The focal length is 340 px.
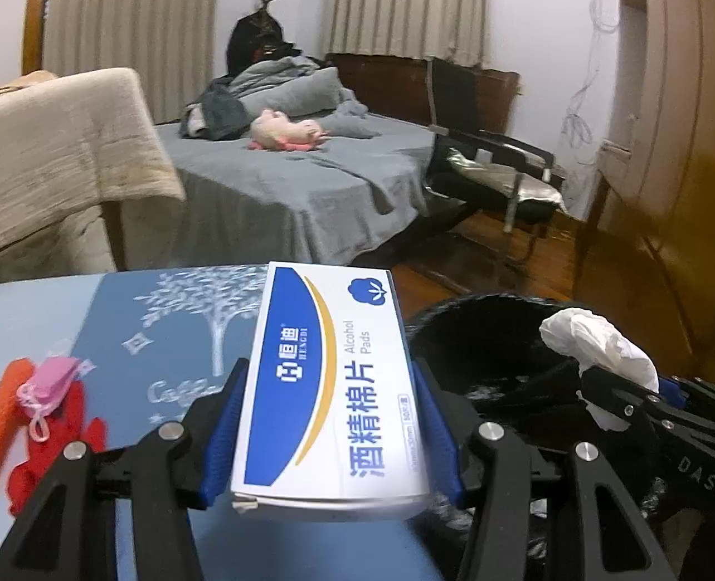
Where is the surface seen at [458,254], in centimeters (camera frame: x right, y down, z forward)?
(51.9, -18.2, 169.5)

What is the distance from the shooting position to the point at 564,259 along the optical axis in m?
1.905

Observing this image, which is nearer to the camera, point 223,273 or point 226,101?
point 223,273

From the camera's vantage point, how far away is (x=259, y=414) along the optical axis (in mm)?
93

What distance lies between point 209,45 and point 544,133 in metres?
2.781

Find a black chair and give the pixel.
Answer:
(497,169)

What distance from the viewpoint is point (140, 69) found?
1.781 metres

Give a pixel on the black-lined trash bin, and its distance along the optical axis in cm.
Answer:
[486,358], 43.8 cm

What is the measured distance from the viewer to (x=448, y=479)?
72 mm

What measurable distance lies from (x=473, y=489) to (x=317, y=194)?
0.909 metres

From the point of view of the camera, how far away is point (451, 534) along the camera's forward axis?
0.179 m

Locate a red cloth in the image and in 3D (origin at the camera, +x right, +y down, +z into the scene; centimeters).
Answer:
(57, 436), at (-23.3, 11.8, 17.3)

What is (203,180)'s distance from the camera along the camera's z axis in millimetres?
1014

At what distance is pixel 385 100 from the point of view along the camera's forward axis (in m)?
2.597

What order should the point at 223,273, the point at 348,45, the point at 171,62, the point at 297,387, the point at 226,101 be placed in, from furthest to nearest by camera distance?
the point at 348,45, the point at 171,62, the point at 226,101, the point at 223,273, the point at 297,387

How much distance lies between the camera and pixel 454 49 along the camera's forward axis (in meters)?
2.110

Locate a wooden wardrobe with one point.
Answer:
[692,169]

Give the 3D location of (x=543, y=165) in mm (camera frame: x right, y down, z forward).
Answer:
(893, -581, 1379)

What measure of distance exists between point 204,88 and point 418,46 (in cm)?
182.2

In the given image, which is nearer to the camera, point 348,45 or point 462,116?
point 462,116

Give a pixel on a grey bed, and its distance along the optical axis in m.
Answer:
[302,174], 0.956 m

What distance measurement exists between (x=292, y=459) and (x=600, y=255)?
1.495m

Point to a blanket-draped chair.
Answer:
(23, 163)
